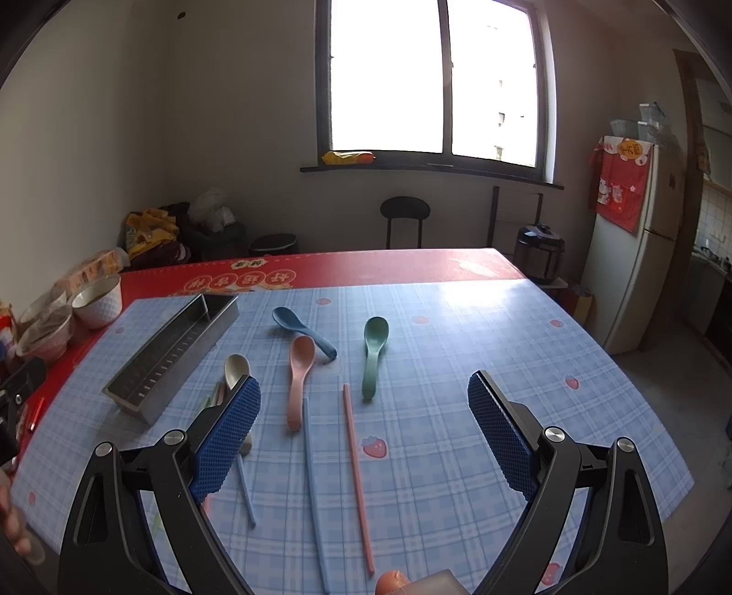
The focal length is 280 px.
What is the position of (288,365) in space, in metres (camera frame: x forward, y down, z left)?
(0.381, 0.086, 0.101)

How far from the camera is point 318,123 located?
118.7 centimetres

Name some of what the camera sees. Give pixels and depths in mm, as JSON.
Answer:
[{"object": "blue chopstick", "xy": [312, 494], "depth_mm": 215}, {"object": "glossy checked cover", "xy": [457, 411], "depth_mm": 302}, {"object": "spoons", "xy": [299, 381], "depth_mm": 330}]

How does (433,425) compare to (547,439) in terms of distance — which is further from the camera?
(433,425)

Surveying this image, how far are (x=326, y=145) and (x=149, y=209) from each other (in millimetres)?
922

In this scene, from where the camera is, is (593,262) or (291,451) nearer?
(291,451)

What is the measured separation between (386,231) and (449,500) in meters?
1.32

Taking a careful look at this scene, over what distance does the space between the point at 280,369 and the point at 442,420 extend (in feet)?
0.73

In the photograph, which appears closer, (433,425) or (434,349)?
(433,425)

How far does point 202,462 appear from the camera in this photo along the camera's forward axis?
63mm

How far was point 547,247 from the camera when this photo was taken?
1134 mm

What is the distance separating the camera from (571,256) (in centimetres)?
157.2

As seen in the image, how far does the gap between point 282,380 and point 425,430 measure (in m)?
0.19

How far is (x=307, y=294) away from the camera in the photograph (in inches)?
21.83

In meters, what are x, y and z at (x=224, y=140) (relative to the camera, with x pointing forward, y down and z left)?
(1.147, -0.835, 0.697)

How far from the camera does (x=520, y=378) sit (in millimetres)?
338

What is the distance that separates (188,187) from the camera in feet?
4.03

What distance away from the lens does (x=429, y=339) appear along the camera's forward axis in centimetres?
42.7
